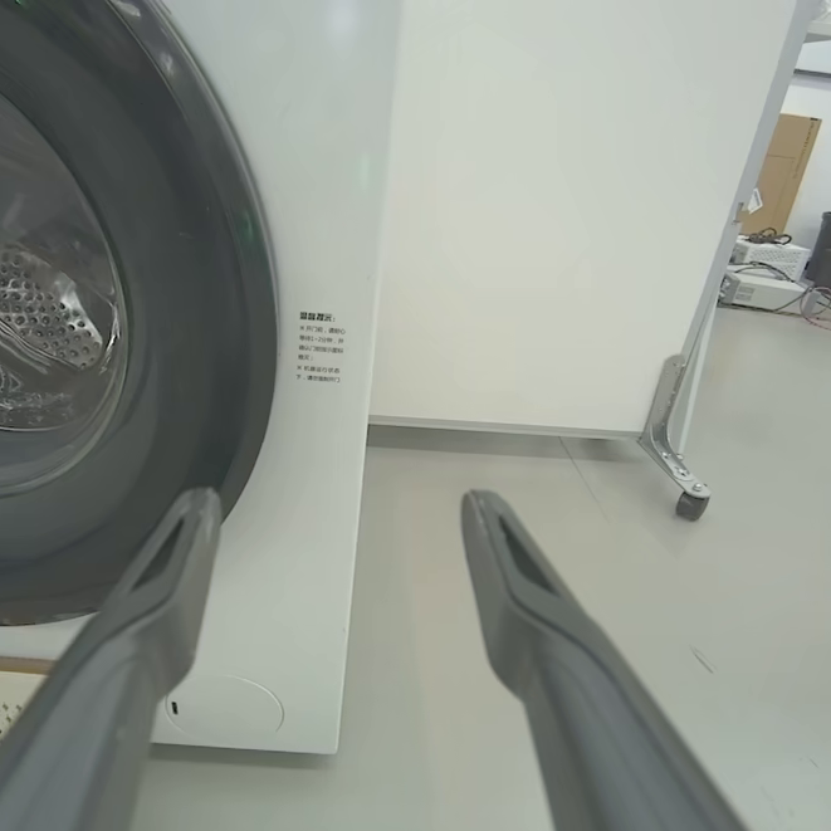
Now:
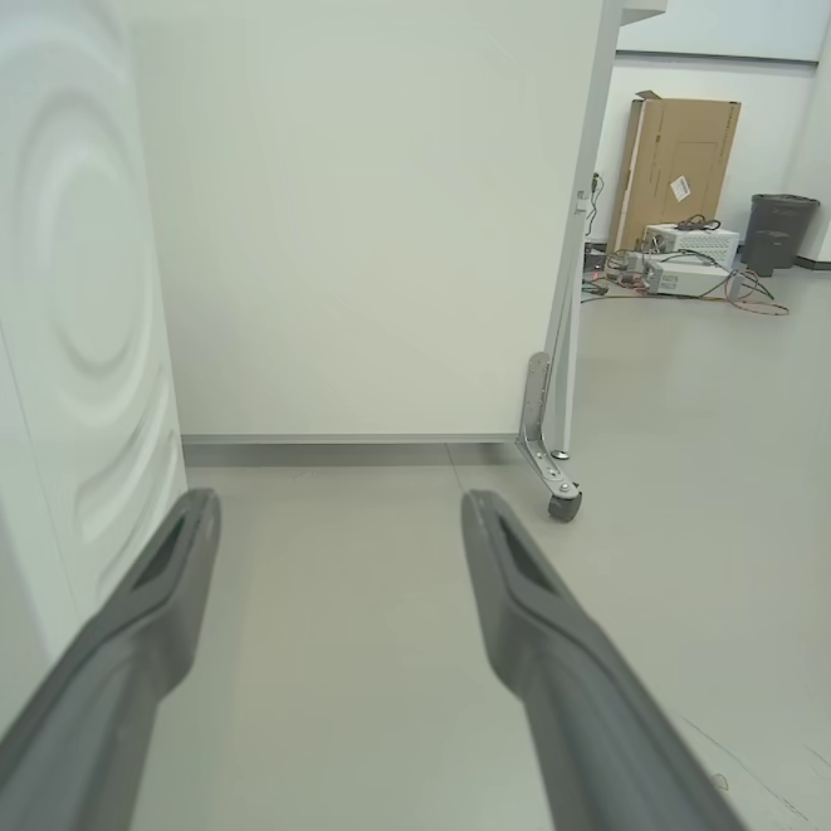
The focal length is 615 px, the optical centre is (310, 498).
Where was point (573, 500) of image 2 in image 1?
[704, 500]
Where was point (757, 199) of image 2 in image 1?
[828, 216]
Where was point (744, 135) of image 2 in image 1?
[821, 151]
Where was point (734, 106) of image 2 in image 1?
[815, 122]
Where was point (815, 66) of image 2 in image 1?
out of view
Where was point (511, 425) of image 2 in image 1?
[637, 424]
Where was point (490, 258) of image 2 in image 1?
[646, 260]
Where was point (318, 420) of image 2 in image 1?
[454, 405]
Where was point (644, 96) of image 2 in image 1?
hidden
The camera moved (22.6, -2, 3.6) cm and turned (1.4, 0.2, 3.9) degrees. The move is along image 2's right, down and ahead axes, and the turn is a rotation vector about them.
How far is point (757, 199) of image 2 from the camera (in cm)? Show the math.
Match in image 1: (828, 216)
Lens distortion: too large to triangulate
Depth by eye ≈ 251.6 cm
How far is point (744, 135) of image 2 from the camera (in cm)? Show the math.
Match in image 1: (821, 151)
Lens distortion: too large to triangulate
Depth by eye ≈ 252.2 cm
